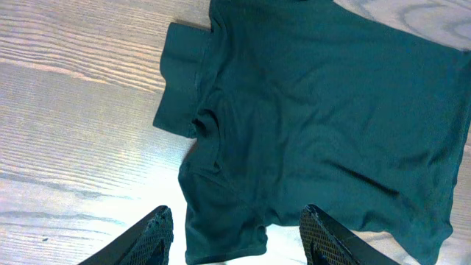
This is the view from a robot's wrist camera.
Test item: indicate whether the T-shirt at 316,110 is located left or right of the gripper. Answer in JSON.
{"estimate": "right"}

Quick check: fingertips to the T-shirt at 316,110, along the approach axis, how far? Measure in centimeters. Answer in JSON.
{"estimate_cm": 35.2}

